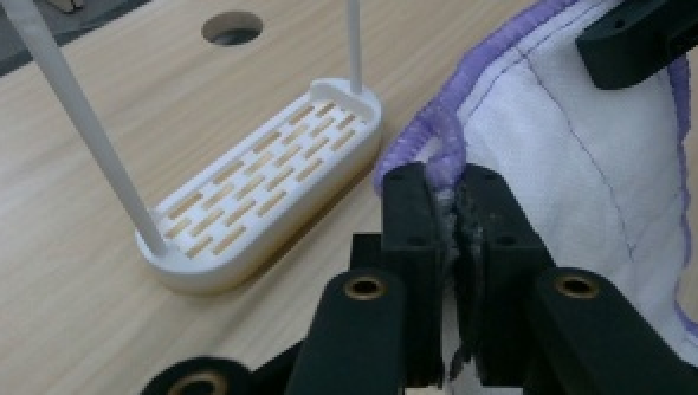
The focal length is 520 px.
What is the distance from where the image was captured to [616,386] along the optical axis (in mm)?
51

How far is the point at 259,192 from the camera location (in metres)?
0.305

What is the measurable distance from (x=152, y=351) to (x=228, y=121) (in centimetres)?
15.9

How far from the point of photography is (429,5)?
0.440m

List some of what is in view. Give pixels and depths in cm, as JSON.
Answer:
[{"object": "rack", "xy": [251, 188], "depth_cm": 31.0}]

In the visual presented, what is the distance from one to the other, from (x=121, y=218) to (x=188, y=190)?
0.043 metres

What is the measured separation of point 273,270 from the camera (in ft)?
0.946

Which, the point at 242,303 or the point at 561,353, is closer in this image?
the point at 561,353

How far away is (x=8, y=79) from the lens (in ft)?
1.285

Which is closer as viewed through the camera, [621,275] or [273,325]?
[621,275]

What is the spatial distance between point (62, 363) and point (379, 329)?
0.820 feet

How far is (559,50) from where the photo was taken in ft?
0.439

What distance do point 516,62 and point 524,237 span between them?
7.2cm

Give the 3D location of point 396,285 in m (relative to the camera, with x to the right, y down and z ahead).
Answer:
(0.007, 0.012, 0.071)

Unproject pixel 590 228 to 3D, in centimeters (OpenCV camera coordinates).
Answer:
(6.9, 0.9, 14.1)

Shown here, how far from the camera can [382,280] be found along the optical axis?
0.234ft

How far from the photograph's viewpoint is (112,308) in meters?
0.277

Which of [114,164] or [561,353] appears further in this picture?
[114,164]
